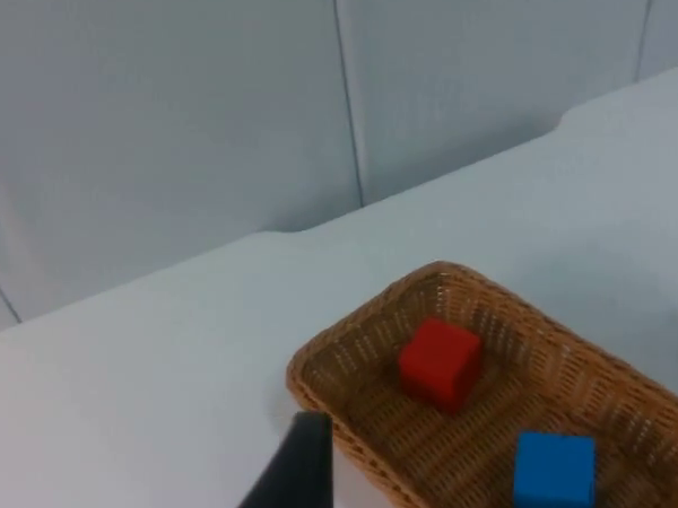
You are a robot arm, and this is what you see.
(1) Compute the depth of pixel column 391, row 68 in camera coordinates.
Solution: Roughly 74 cm
(2) By what amount is pixel column 526, row 80 deeper than pixel column 120, row 370?
Solution: Roughly 18 cm
(3) Estimate the real-world distance between pixel column 120, row 370 and pixel column 391, row 68.
Solution: Roughly 42 cm
